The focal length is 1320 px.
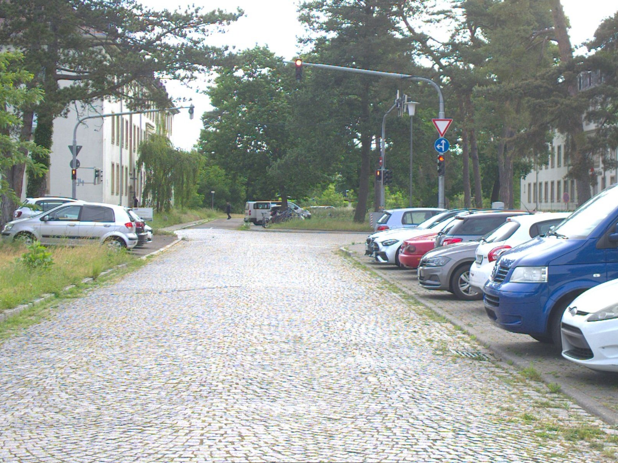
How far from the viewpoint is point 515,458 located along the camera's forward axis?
27.3 feet

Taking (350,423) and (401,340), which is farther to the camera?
(401,340)

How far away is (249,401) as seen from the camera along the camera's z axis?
1028cm

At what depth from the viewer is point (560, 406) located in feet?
36.0

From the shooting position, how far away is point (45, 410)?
32.9 ft

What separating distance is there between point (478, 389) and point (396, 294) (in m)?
12.2

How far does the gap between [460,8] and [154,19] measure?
75.7ft

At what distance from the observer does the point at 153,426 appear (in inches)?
356

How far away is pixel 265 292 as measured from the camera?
2241 centimetres

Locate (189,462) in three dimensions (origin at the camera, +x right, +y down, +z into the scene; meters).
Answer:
(-0.70, 1.36, 7.81)

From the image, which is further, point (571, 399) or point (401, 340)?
point (401, 340)

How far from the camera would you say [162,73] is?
183 ft

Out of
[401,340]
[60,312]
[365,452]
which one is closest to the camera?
[365,452]

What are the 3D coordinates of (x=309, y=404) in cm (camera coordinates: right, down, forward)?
(1, 135, 1042)

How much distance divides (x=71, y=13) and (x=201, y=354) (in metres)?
47.0

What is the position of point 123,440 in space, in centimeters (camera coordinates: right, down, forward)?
(-119, 134, 850)

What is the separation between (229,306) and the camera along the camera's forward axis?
19.3 metres

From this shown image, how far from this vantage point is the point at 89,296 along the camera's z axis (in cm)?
2197

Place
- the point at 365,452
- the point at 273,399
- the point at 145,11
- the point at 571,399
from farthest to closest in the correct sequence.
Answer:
the point at 145,11, the point at 571,399, the point at 273,399, the point at 365,452

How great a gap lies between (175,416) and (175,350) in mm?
4308

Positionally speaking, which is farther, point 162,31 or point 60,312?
point 162,31

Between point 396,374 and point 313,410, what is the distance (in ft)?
7.65

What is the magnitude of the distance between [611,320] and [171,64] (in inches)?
1697
